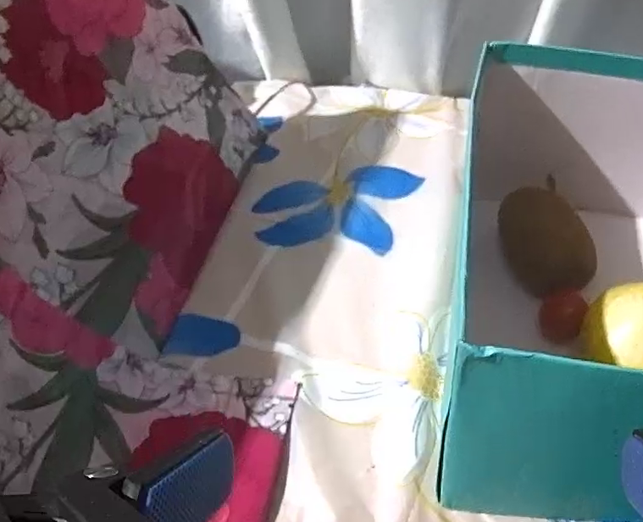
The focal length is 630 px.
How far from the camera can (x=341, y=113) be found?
0.465 meters

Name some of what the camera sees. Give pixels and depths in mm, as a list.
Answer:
- small red fruit [562, 312]: 285 mm
- flowered tablecloth [340, 265]: 353 mm

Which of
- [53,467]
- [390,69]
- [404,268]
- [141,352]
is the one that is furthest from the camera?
[390,69]

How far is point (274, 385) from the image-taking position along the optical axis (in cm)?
29.5

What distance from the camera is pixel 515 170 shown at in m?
0.362

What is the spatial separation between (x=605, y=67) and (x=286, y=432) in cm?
24.5

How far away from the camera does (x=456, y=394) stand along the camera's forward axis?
186 mm

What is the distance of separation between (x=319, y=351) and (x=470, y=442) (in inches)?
4.76

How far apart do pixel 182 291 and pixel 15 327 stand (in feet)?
0.329

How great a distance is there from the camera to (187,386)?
11.83 inches

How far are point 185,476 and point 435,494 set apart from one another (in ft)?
0.533

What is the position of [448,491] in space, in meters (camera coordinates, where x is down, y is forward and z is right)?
(0.090, 0.232, 0.048)

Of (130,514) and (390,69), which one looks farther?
(390,69)

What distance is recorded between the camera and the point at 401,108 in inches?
18.36

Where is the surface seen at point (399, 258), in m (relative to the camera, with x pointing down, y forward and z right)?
(-0.001, 0.352, 0.043)

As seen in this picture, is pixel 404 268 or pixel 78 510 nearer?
pixel 78 510

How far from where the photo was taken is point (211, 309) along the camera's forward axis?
0.337 metres

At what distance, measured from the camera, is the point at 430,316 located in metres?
0.319
